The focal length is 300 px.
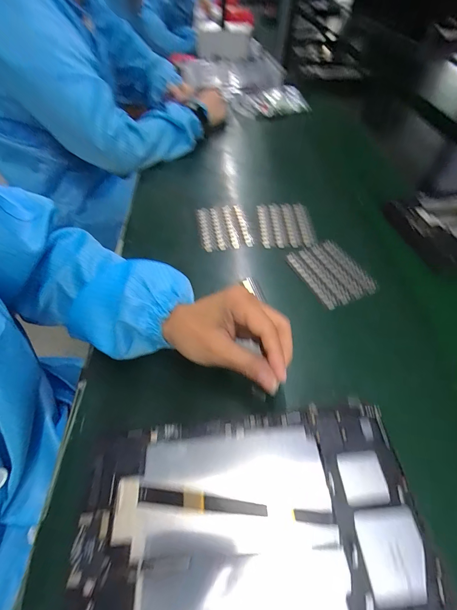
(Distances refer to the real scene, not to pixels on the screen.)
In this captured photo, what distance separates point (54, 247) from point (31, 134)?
1.697ft

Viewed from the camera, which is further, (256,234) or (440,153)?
(440,153)

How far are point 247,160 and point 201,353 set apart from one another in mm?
762

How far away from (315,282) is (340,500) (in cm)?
24.2

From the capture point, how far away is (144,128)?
55.8 centimetres

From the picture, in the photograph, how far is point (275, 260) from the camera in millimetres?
413

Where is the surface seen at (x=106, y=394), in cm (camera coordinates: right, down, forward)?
(-12.9, 9.5, 31.5)

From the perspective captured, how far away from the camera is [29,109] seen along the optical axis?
572 mm

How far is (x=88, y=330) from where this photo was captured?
0.29 meters

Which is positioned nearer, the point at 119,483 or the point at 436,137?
the point at 119,483

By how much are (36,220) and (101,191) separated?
1.598 ft

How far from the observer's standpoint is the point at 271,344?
0.23 meters

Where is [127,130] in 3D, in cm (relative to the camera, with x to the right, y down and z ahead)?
(-18.5, -32.1, 54.6)

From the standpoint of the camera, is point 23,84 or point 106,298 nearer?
point 106,298

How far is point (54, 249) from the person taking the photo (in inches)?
12.84

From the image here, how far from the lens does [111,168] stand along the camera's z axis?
577 mm

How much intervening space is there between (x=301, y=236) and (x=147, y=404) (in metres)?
0.31

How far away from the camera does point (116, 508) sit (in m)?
0.22

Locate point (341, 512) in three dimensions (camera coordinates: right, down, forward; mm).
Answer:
(81, 148, 213)

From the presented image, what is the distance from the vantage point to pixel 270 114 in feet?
2.45

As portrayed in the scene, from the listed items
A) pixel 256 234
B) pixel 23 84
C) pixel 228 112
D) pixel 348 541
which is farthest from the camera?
pixel 228 112

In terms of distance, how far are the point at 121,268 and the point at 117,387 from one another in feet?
0.42

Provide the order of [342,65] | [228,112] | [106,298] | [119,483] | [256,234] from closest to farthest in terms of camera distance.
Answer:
[119,483] → [106,298] → [256,234] → [228,112] → [342,65]
